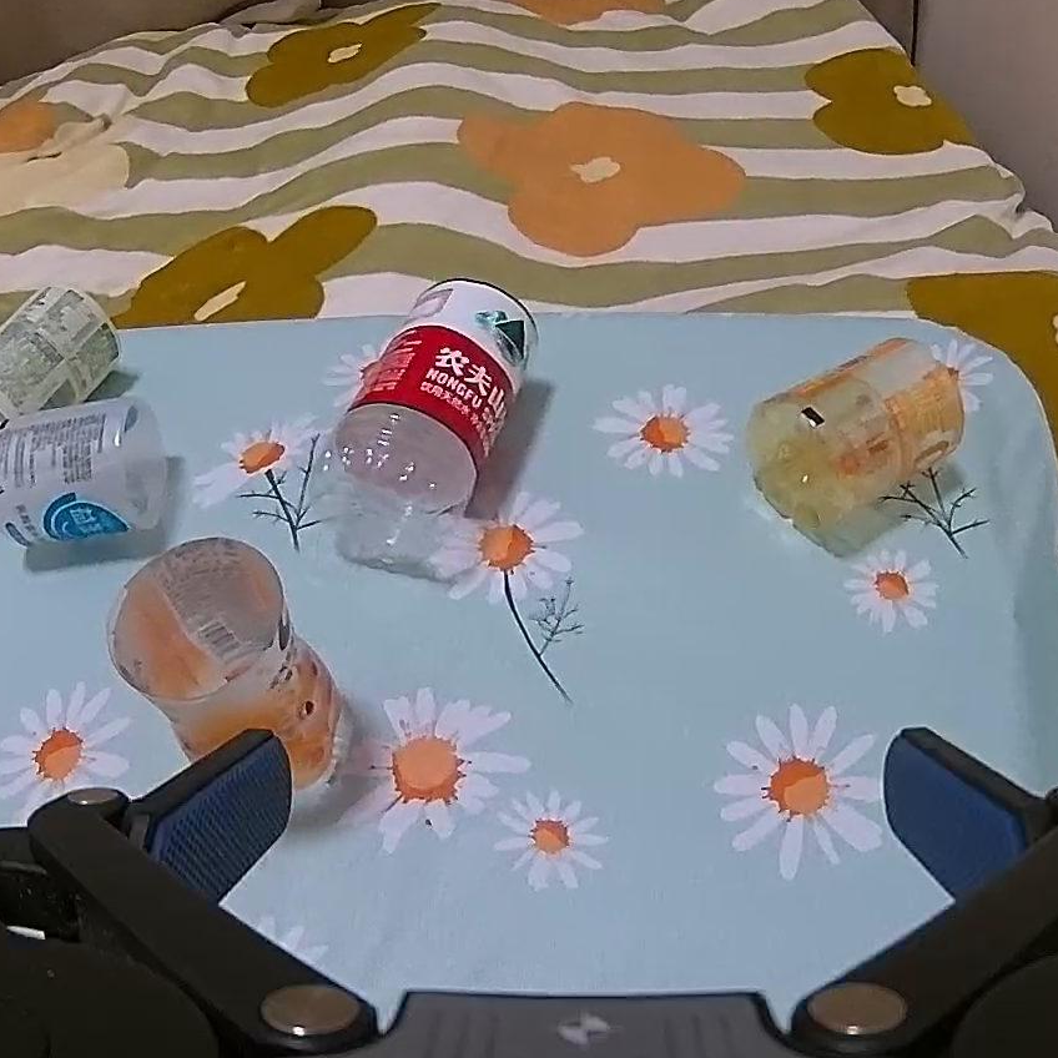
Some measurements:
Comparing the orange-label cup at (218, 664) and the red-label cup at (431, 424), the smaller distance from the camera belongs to the orange-label cup.
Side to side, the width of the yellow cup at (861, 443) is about 57 mm.
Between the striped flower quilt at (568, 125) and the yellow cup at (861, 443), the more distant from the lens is the striped flower quilt.
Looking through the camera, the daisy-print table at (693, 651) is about 353 mm away.
